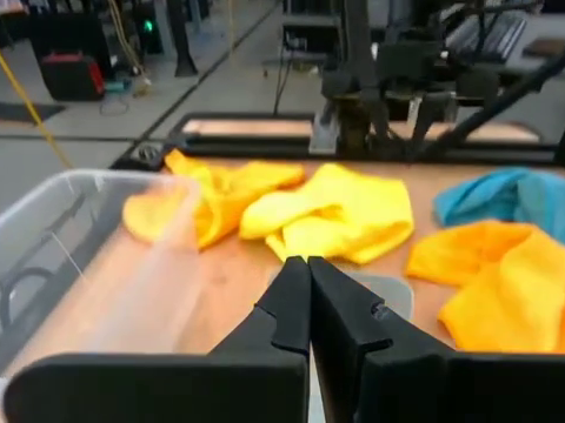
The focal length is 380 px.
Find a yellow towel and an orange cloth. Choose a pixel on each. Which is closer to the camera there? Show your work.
Yellow towel: at (344, 217), depth ~ 50.6 cm
Orange cloth: at (527, 303), depth ~ 37.6 cm
Compare the depths: 37.6 < 50.6
Answer: orange cloth
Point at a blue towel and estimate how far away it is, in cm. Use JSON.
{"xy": [527, 195], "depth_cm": 48.5}
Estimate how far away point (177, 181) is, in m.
0.415
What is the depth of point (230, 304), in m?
0.465
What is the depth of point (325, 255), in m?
0.487
